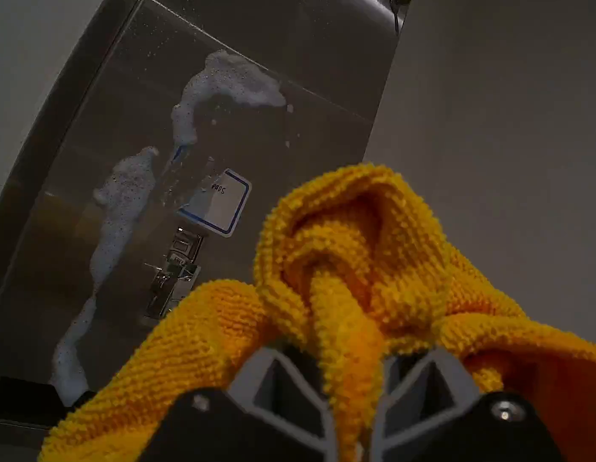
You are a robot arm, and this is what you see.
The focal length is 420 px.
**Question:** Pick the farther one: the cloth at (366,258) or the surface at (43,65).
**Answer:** The surface at (43,65)

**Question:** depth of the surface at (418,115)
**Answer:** 69.5 cm

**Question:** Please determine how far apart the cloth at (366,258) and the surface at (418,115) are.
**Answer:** 65.2 cm

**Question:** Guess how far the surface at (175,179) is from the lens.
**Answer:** 36.0 cm

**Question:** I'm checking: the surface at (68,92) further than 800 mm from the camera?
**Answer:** No

